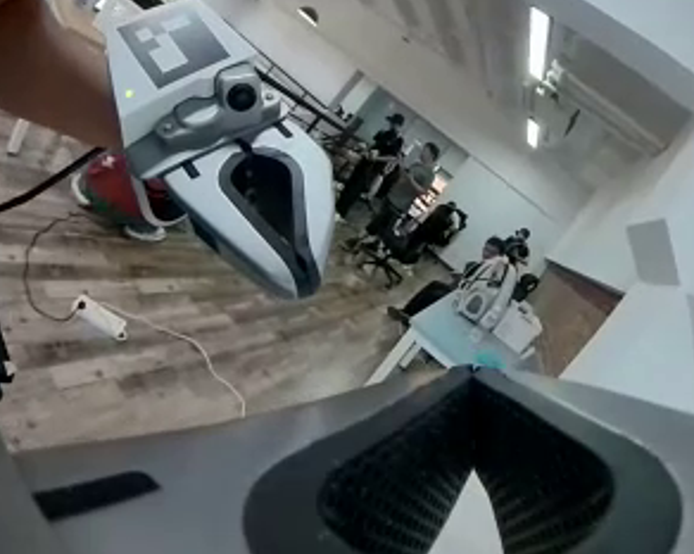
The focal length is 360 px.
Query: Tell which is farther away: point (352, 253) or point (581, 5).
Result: point (352, 253)
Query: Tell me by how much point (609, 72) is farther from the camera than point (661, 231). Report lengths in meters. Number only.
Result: 1.40
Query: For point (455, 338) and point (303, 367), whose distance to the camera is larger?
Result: point (303, 367)
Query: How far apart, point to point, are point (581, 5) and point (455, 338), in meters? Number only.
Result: 1.49
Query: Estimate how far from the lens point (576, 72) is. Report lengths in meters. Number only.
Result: 2.30
